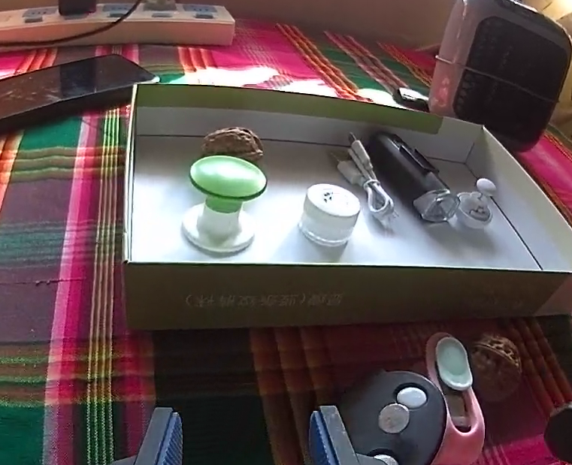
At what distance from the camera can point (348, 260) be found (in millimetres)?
218

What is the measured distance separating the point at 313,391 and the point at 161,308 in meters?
0.06

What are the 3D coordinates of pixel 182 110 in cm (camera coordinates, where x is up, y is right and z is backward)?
(7.2, -5.8, -25.7)

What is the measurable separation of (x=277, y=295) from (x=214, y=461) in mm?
61

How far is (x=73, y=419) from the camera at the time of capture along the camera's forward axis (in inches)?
5.15

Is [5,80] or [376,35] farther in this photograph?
[376,35]

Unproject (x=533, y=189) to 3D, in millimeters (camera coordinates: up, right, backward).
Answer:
(32, 157, -266)

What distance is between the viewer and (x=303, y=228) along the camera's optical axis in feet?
0.73

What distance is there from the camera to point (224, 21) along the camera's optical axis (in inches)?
16.28

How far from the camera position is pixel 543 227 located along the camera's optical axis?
25.7 centimetres

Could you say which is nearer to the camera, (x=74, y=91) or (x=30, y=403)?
(x=30, y=403)

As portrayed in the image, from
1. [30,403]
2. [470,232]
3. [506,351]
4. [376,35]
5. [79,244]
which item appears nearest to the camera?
[30,403]

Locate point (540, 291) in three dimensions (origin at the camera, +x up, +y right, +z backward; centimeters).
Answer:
(-2.5, 12.7, -20.5)

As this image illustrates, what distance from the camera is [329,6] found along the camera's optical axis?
569 millimetres

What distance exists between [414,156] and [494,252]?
0.07 meters

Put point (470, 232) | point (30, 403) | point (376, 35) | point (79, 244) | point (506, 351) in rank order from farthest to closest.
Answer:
point (376, 35)
point (470, 232)
point (79, 244)
point (506, 351)
point (30, 403)

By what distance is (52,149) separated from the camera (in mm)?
239

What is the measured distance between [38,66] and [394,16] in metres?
0.47

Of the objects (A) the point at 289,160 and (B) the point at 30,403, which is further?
(A) the point at 289,160

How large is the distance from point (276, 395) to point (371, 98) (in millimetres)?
302

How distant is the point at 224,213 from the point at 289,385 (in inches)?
3.10

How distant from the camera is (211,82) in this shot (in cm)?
34.0

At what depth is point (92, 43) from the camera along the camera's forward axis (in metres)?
0.38
